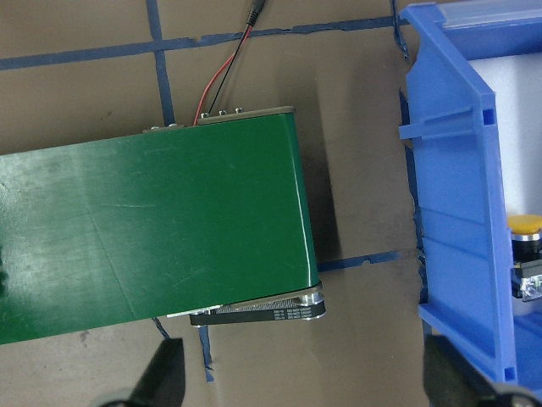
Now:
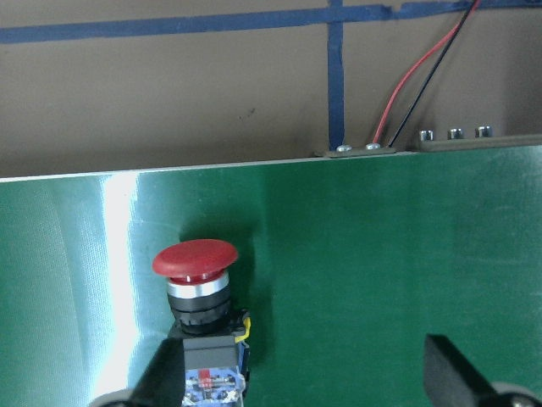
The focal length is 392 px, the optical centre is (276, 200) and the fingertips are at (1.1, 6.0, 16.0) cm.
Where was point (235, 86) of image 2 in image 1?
[95, 97]
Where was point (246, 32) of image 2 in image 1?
[98, 60]
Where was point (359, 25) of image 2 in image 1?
[175, 52]
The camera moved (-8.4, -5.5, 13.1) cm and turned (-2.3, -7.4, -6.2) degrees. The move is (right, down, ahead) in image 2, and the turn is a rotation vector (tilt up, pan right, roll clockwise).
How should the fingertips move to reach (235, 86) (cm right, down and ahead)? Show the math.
Same point in image 1: (95, 97)
Lens distortion: small
Without the rotation = (95, 97) rotated by (2.3, 7.4, 6.2) degrees = (164, 70)
Shift in x = 164 - 235 = -71 px
Pixels from centre = 164 - 276 = -112 px
Depth = (focal length · move right - pixels from centre · move ahead) / shift = (392 · (-8.4) - (-112) · 13.1) / (-71) = (-3292.8 - (-1467.2)) / (-71) = -1825.6 / (-71) = 25.7 cm
Right of the camera = (x - centre x) · depth / focal length = (235 - 276) · 25.7 / 392 = -2.7 cm
Down from the camera = (y - centre y) · depth / focal length = (86 - 200) · 25.7 / 392 = -7.5 cm
From the fingertips = (right, down, depth) - fingertips = (-2.7, -7.5, 25.7) - (1.1, 6.0, 16.0) = (-3.8, -13.5, 9.7) cm
Would closing now pinch that exact spot? no
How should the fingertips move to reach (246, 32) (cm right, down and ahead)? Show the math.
Same point in image 1: (98, 60)
Lens distortion: small
Without the rotation = (98, 60) rotated by (2.3, 7.4, 6.2) degrees = (170, 34)
Shift in x = 170 - 246 = -76 px
Pixels from centre = 170 - 276 = -106 px
Depth = (focal length · move right - pixels from centre · move ahead) / shift = (392 · (-8.4) - (-106) · 13.1) / (-76) = (-3292.8 - (-1388.6)) / (-76) = -1904.2 / (-76) = 25.1 cm
Right of the camera = (x - centre x) · depth / focal length = (246 - 276) · 25.1 / 392 = -1.9 cm
Down from the camera = (y - centre y) · depth / focal length = (32 - 200) · 25.1 / 392 = -10.8 cm
From the fingertips = (right, down, depth) - fingertips = (-1.9, -10.8, 25.1) - (1.1, 6.0, 16.0) = (-3.0, -16.8, 9.1) cm
Would closing now pinch that exact spot? no
